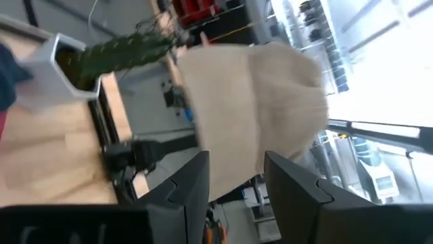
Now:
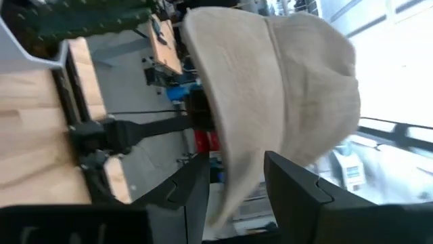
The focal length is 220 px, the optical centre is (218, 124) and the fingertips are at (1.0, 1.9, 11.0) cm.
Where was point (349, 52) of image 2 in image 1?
[313, 68]
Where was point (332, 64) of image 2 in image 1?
[298, 78]
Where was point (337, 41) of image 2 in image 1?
[303, 61]
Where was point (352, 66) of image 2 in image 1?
[316, 78]
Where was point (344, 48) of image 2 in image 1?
[309, 66]
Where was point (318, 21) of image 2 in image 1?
[286, 49]
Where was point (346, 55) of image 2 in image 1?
[310, 71]
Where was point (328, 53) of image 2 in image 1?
[294, 71]
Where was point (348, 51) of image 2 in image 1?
[312, 67]
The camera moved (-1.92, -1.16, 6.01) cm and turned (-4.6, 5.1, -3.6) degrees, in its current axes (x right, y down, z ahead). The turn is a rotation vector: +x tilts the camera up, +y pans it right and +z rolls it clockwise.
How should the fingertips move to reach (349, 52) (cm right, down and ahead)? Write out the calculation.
Same point in image 1: (313, 68)
Lens distortion: small
Corrected for the turn = (313, 68) rotated by (4.6, -5.1, 3.6) degrees = (296, 57)
Shift in x = 296 − 349 = -53 px
Pixels from centre = 296 − 218 = 78 px
Depth = (focal length × move right − pixels from centre × move ahead) / shift = (220 × (-1.92) − 78 × 6.01) / (-53) = (-422.4 − 468.78) / (-53) = -891.18 / (-53) = 16.8 cm
Right of the camera = (x − centre x) × depth / focal length = (349 − 218) × 16.8 / 220 = 10.0 cm
Down from the camera = (y − centre y) × depth / focal length = (52 − 124) × 16.8 / 220 = -5.5 cm
From the fingertips = (right, down, depth) − fingertips = (10.0, -5.5, 16.8) − (1.0, 1.9, 11.0) = (9.0, -7.4, 5.8) cm
If I closed now, would that point be between the fingertips? no
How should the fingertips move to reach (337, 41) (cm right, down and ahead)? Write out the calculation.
Same point in image 1: (303, 61)
Lens distortion: small
Corrected for the turn = (303, 61) rotated by (4.6, -5.1, 3.6) degrees = (287, 49)
Shift in x = 287 − 337 = -50 px
Pixels from centre = 287 − 218 = 69 px
Depth = (focal length × move right − pixels from centre × move ahead) / shift = (220 × (-1.92) − 69 × 6.01) / (-50) = (-422.4 − 414.69) / (-50) = -837.09 / (-50) = 16.7 cm
Right of the camera ≈ 9.2 cm
Down from the camera ≈ -6.3 cm
From the fingertips = (right, down, depth) − fingertips = (9.2, -6.3, 16.7) − (1.0, 1.9, 11.0) = (8.2, -8.2, 5.7) cm
If I closed now, would that point be between the fingertips? no
